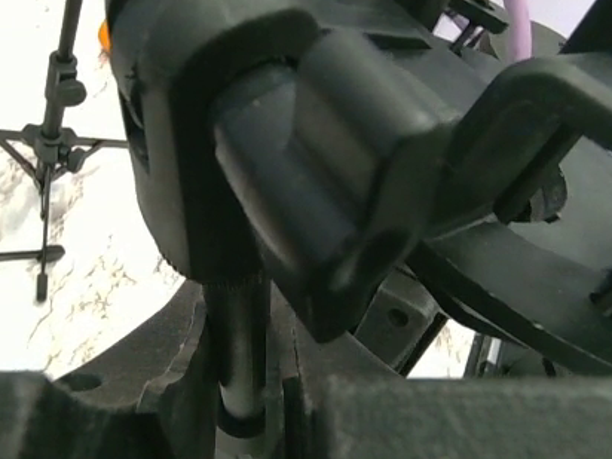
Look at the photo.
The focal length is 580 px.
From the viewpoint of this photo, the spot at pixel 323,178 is 60 millimeters away.
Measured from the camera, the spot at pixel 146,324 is 97 millimeters away.
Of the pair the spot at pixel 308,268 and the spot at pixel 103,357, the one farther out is the spot at pixel 103,357.
